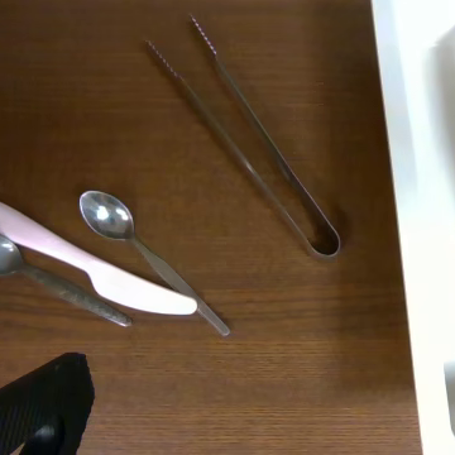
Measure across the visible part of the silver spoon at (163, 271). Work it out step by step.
Physical span ≈ 13.9 cm
Edge pixels: (84, 193), (227, 335)
Span in pixels = √((227 − 84)² + (335 − 193)²) = 202 px
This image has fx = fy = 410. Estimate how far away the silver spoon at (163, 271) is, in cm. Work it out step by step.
Depth = focal length × physical span ÷ span in pixels = 410 × 13.9 ÷ 202 = 28.2 cm
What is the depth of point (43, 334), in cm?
28.0
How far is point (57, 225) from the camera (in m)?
0.298
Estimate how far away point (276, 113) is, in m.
0.323
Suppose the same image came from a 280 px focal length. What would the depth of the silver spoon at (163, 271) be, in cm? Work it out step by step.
Depth = focal length × physical span ÷ span in pixels = 280 × 13.9 ÷ 202 = 19.3 cm
